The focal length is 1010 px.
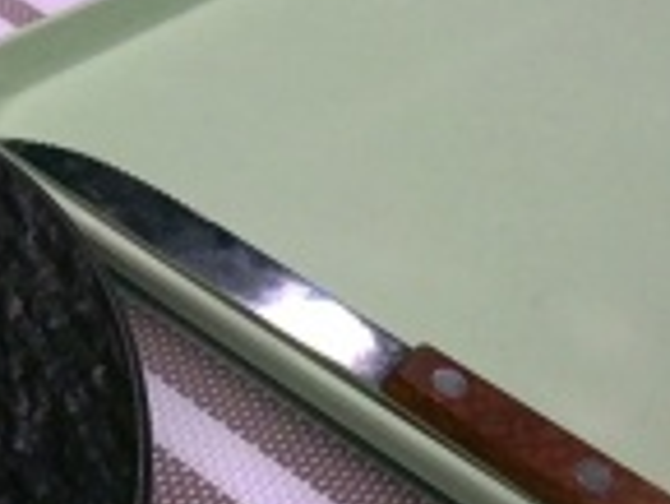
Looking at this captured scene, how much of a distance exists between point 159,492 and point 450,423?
0.166 ft

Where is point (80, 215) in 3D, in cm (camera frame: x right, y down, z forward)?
(-5.3, -0.8, 20.5)

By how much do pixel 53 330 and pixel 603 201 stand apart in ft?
0.458

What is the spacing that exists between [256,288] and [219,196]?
0.108 feet

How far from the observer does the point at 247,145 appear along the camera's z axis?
0.238 meters

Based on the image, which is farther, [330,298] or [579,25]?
[579,25]

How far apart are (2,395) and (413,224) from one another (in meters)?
0.104

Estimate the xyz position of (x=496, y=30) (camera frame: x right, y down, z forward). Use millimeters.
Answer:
(47, -66, 304)

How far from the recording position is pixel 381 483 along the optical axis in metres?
0.176

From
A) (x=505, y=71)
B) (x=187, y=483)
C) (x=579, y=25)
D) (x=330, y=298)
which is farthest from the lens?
(x=579, y=25)

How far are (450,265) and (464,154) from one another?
43mm

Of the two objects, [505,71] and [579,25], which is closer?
[505,71]

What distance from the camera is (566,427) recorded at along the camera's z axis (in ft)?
0.572

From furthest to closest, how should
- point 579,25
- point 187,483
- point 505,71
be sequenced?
point 579,25 > point 505,71 > point 187,483

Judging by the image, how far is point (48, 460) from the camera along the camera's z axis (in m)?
0.143

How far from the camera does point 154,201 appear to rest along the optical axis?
21.3cm

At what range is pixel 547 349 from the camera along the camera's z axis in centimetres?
20.2

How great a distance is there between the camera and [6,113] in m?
0.231

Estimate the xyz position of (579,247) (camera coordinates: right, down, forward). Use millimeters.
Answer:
(53, -1, 229)

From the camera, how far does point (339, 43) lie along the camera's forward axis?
28.2 cm

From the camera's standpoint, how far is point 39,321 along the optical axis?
16.3 centimetres

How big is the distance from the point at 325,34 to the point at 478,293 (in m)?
0.106

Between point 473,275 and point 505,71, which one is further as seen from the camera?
point 505,71
